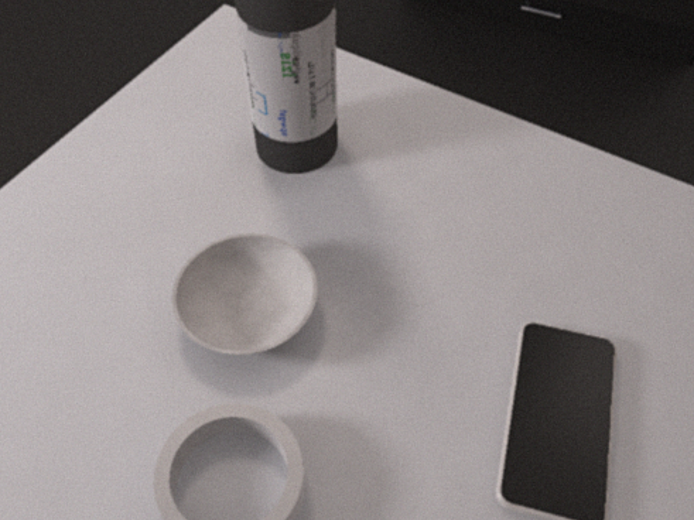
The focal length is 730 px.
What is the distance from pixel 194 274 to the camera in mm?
565

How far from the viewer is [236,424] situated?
0.498 m

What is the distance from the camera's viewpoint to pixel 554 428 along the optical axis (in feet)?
1.642

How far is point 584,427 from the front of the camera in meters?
0.501

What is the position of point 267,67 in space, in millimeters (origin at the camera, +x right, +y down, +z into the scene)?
(-61, -149, 560)

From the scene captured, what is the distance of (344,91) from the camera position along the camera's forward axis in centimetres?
71.8

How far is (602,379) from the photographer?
523mm

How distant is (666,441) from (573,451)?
6.7 centimetres

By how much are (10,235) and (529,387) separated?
440 mm

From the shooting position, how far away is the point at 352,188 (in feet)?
2.106

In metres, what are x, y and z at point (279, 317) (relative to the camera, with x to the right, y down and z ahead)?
(-0.052, 0.044, 0.558)

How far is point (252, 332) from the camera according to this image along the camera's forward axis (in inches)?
21.66

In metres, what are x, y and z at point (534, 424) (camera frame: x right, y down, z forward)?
(0.127, 0.112, 0.502)

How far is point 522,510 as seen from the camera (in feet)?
1.542
